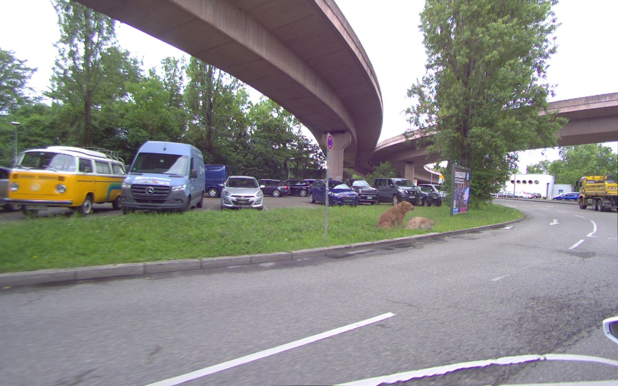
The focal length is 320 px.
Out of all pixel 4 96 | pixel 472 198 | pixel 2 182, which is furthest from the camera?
pixel 4 96

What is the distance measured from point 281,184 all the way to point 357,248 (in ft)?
61.2

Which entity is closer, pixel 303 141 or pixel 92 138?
pixel 92 138

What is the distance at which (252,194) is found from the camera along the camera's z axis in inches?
516

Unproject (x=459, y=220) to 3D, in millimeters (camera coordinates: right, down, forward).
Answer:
(7119, 1154, 15243)

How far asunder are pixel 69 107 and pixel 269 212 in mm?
25924

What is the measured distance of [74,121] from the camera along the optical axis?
24964 mm

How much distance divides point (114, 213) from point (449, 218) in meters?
14.4

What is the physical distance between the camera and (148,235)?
7087 millimetres

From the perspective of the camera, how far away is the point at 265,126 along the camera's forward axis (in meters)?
45.7

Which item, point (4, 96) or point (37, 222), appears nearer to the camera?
point (37, 222)

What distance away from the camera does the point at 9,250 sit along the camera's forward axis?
557cm

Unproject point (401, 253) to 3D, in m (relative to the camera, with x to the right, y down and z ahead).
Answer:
(2.30, 1.43, 8.13)

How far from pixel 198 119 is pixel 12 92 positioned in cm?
1561

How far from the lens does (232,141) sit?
40.2 meters

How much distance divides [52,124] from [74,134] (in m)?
3.96

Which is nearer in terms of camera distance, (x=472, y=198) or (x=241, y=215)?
(x=241, y=215)

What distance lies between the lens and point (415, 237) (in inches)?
432

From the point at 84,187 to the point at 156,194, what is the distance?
204 centimetres

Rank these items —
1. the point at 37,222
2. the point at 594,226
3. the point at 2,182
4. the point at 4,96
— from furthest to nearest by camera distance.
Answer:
the point at 4,96 > the point at 594,226 > the point at 2,182 > the point at 37,222

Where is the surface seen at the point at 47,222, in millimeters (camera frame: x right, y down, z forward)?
(-5957, 590, 7163)

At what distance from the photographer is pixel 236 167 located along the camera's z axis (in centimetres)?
3700

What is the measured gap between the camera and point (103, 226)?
24.9 feet
